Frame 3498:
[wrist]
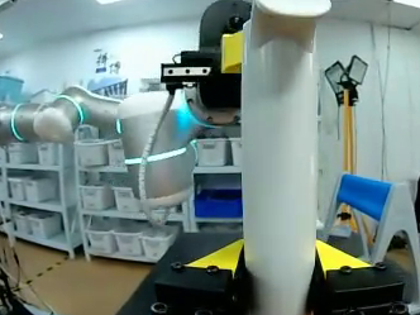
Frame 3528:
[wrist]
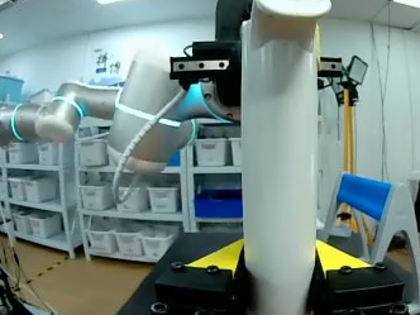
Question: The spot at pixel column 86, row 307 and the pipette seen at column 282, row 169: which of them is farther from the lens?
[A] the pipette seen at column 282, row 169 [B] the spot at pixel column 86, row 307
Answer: B

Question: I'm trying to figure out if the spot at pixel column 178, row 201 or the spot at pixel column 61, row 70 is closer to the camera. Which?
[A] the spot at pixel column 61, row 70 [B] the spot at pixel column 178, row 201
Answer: B

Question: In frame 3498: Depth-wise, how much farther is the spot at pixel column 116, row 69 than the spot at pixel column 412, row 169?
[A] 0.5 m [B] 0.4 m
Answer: A

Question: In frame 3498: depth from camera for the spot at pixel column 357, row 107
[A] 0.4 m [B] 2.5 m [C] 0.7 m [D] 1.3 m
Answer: B

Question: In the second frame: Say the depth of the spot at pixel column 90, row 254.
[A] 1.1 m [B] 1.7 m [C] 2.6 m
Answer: C

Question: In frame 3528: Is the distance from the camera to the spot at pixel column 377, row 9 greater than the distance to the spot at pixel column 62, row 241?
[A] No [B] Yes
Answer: A

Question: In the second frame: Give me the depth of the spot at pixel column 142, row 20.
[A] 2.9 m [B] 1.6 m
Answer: A

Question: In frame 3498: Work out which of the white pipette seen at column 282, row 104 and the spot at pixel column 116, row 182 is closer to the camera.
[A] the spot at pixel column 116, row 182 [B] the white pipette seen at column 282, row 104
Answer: B

